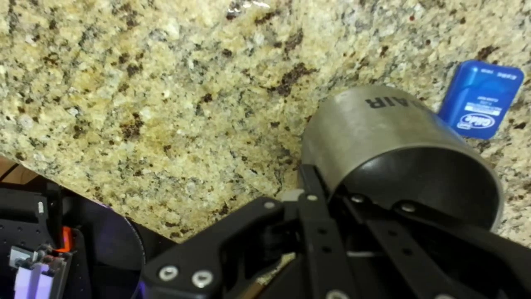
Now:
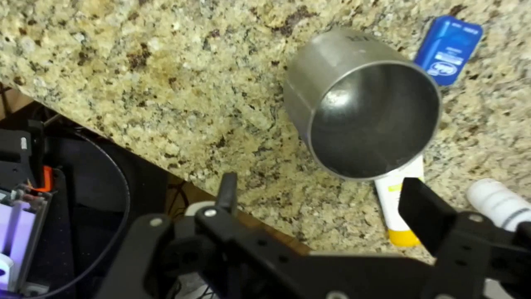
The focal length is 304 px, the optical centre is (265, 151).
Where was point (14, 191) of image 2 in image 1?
[36, 252]
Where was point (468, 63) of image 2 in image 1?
[511, 111]
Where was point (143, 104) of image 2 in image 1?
[140, 173]
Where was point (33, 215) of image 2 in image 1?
[51, 278]
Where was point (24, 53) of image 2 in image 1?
[23, 130]
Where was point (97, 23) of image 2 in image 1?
[89, 96]
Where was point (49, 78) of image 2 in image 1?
[48, 152]
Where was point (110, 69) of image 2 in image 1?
[104, 140]
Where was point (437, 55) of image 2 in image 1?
[467, 106]
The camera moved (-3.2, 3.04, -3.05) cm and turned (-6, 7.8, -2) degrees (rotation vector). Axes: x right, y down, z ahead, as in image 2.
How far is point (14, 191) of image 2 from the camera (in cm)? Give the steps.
Same point in image 1: (36, 252)
Lens distortion: small
Without the rotation = (36, 252) rotated by (6, -7.8, 2) degrees = (-32, 218)
Parallax in x = -32 - 14 = -46 px
Pixels from centre = -32 - 265 = -297 px
Depth = (focal length * move right - pixels from centre * move ahead) / parallax = (304 * (-3.2) - (-297) * (-3.05)) / (-46) = (-972.8 - 905.85) / (-46) = -1878.65 / (-46) = 40.8 cm
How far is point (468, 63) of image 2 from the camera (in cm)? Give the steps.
Same point in image 1: (511, 111)
Lens distortion: small
Without the rotation = (511, 111) rotated by (6, -7.8, 2) degrees = (454, 91)
Parallax in y = 91 - 63 = 28 px
Pixels from centre = 91 - 151 = -60 px
Depth = (focal length * move down - pixels from centre * move ahead) / parallax = (304 * 3.04 - (-60) * (-3.05)) / 28 = (924.16 - 183) / 28 = 741.16 / 28 = 26.5 cm
